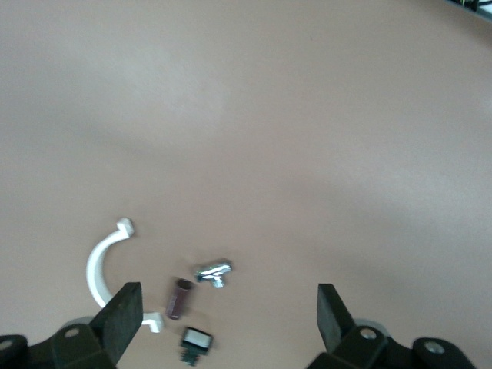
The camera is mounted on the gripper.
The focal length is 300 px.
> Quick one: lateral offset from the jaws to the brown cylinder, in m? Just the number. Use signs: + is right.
-0.097
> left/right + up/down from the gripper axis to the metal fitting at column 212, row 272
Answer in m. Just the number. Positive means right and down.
-0.048, 0.102
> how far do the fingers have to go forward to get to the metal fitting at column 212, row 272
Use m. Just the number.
0.308
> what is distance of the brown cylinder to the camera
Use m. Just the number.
0.485
